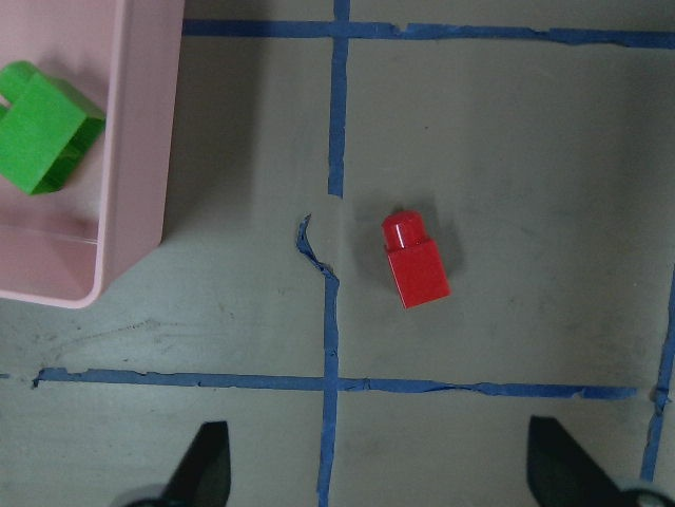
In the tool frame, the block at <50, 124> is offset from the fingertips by 18.2 cm left, 12.2 cm up and 13.7 cm forward.
